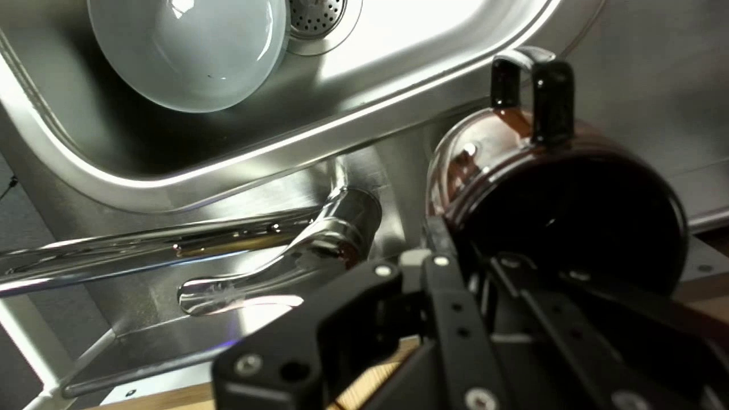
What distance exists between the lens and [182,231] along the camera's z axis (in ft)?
0.898

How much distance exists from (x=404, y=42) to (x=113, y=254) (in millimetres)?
326

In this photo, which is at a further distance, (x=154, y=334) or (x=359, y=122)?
(x=154, y=334)

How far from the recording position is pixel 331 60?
0.441 meters

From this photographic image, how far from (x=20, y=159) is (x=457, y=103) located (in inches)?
14.06

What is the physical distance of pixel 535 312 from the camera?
9.7cm

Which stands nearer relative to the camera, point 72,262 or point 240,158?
point 72,262

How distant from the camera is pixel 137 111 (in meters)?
0.424

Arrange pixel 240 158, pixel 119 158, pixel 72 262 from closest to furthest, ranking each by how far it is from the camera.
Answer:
pixel 72 262 → pixel 240 158 → pixel 119 158

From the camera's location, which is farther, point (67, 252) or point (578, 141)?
point (67, 252)

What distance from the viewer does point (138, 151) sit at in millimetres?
403

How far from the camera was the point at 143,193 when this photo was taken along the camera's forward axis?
346 mm

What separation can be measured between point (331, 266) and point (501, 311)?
13.4 centimetres

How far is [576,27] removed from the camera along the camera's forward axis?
27.6 cm

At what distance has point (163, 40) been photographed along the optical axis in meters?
0.437

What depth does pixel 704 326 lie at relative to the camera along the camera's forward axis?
0.098 meters

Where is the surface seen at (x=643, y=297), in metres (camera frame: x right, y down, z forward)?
(0.072, 0.024, 0.109)

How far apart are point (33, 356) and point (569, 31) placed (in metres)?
0.465

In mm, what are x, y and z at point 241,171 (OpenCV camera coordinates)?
(-101, -28, 334)

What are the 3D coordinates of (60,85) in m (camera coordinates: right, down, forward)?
(-0.265, -0.104, 0.360)

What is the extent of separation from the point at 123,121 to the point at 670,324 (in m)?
0.448

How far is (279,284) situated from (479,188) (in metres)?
0.133

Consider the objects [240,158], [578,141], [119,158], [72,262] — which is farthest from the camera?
[119,158]
